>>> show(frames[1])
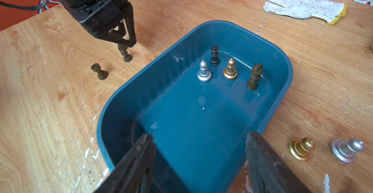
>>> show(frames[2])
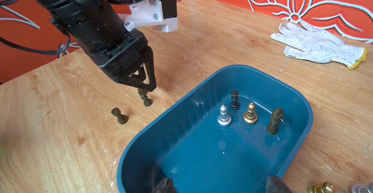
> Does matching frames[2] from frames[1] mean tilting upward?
Yes.
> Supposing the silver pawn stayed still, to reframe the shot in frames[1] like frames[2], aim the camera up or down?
Up.
